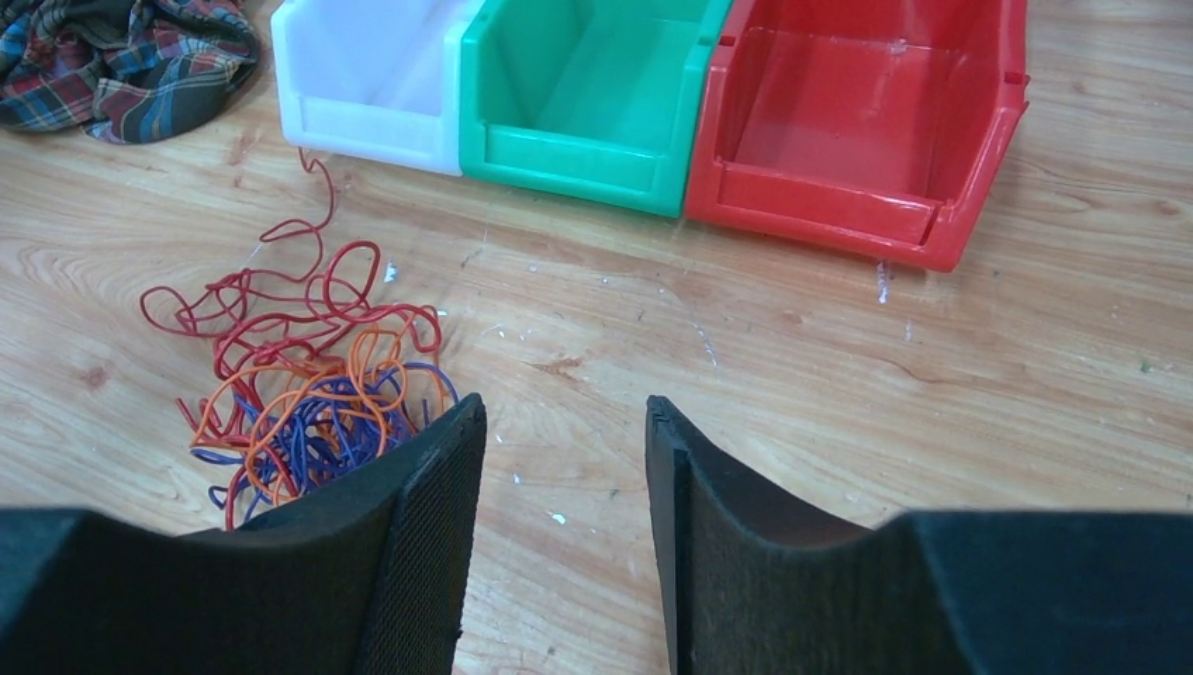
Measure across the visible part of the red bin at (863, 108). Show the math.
Physical size ≈ 11.9 cm
Opposite edges: (708, 82), (1009, 141)
Size in the image = √((1009 - 708)² + (141 - 82)²) = 307 px
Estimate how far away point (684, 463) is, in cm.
10.1
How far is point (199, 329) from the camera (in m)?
0.336
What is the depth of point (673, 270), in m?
0.307
